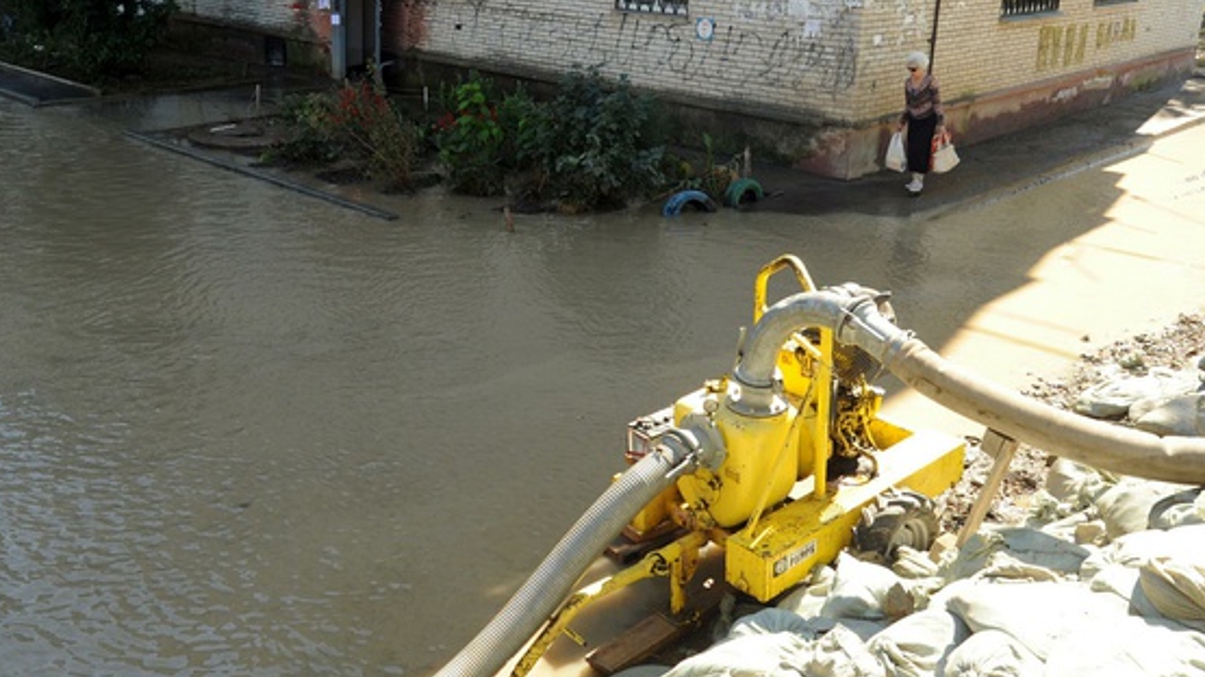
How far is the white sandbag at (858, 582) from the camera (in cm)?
437.1
